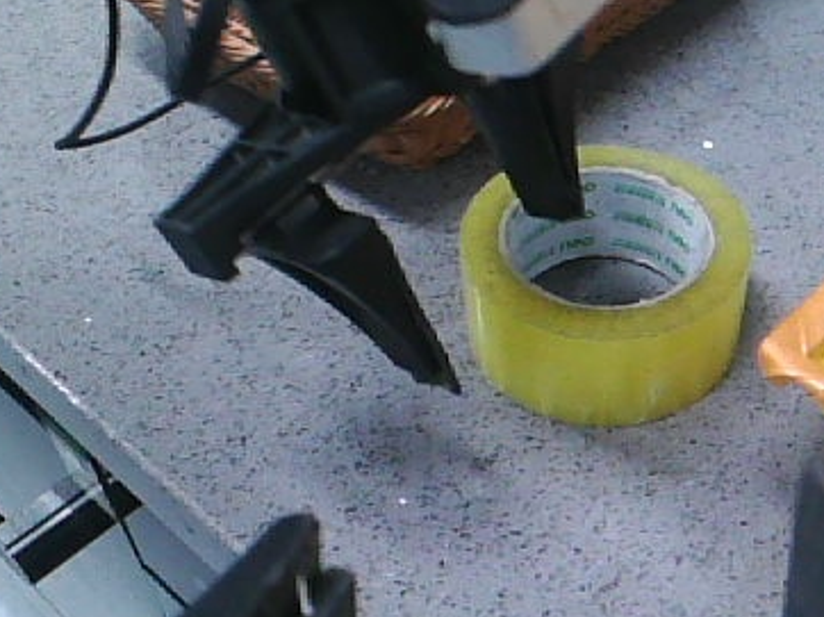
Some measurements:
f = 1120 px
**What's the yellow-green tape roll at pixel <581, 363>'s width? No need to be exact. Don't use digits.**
Ten centimetres

